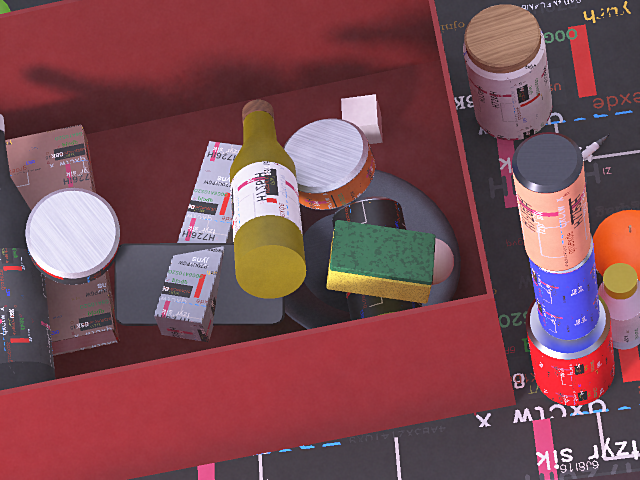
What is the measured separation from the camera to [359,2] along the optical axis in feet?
5.737

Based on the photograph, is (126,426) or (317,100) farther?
(317,100)

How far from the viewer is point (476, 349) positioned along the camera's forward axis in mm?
1542

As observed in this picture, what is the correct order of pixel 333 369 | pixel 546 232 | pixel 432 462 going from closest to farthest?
pixel 546 232 → pixel 333 369 → pixel 432 462

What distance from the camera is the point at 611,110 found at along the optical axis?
1787 mm

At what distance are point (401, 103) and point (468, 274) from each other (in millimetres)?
213

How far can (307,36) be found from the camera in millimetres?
1785

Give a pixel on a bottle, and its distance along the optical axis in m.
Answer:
[265,210], 1.530 m

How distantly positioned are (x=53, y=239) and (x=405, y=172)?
14.85 inches

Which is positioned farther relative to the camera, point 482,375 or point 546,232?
point 482,375

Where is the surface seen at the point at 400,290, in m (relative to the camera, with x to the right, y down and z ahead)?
(0.069, 0.044, 1.544)

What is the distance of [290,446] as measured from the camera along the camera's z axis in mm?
1669

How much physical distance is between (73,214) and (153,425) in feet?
0.673

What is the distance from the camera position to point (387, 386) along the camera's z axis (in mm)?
1584

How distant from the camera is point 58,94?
181.6cm

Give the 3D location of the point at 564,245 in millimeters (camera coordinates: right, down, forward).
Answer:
(191, 4, 1397)

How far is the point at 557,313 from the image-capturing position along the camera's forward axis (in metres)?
1.507

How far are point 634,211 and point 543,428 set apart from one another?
219 mm
